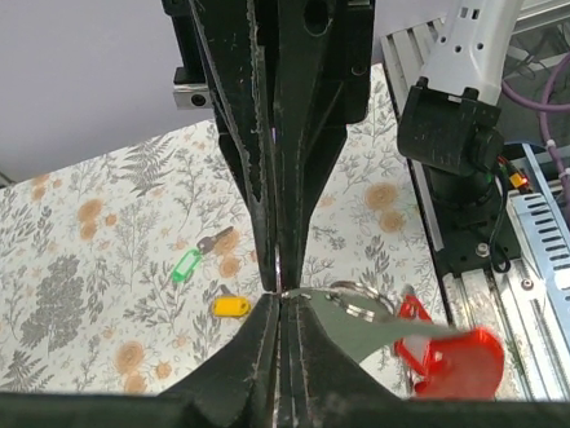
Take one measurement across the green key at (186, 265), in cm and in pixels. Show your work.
True size: about 4.8 cm
Edge pixels: (176, 281), (197, 250)
Size in the image = sqrt((197 - 176)^2 + (281 - 250)^2) = 37 px
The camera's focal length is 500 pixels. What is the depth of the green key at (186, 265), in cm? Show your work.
Distance from the camera = focal length * true size / size in the image = 500 * 4.8 / 37 = 64.9 cm
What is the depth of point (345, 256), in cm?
57.1
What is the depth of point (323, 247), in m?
0.588
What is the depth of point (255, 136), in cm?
14.8
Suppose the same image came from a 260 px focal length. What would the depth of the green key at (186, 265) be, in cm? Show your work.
Distance from the camera = focal length * true size / size in the image = 260 * 4.8 / 37 = 33.7 cm
